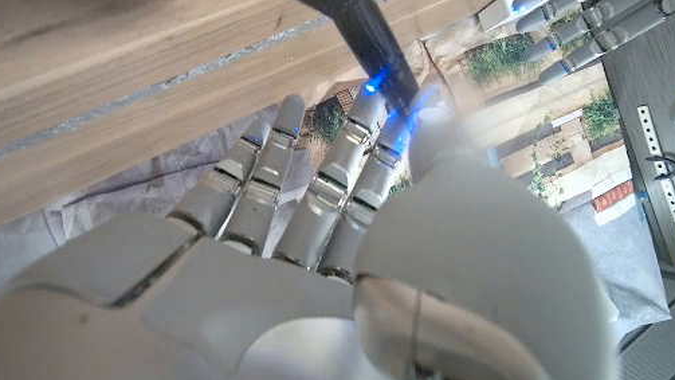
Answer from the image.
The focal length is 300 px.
Input: How far away does the point at (27, 61) sit from the point where this was shot? Measure in cm. Reply in plain English.
Output: I'd say 15.7 cm.
Input: How far away does the point at (15, 35) sit from the point where this was shot? Measure in cm. Reply in plain English.
Output: I'd say 13.9 cm.
Input: How far away does the point at (659, 372) sit from the point where this was shot? Measure in cm. Reply in plain English.
Output: I'd say 144.6 cm.
Input: How far away does the point at (116, 15) sit from the point where this was shot? Measure in cm. Reply in plain English.
Output: I'd say 16.2 cm.
